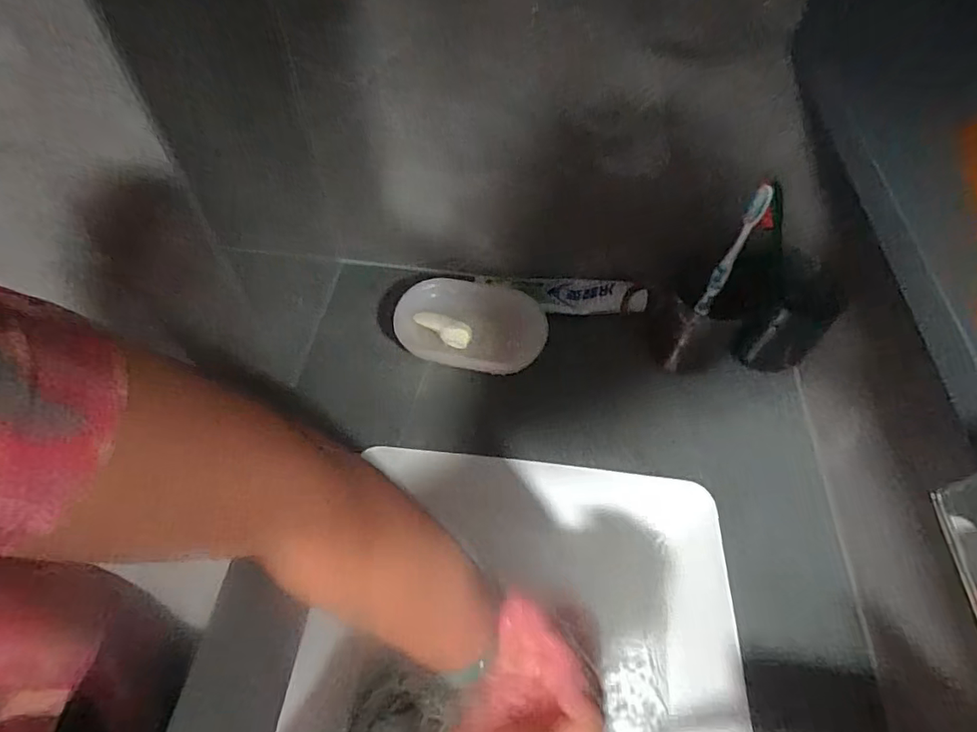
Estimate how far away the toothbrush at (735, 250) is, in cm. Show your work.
Opposite edges: (772, 183), (700, 316)
Physical size parallel to the image plane: about 14.4 cm
Size in pixels = sqrt((772 - 700)^2 + (316 - 183)^2) = 151 px
Focal length: about 520 px
Depth = focal length * physical size / size in pixels = 520 * 14.4 / 151 = 49.6 cm
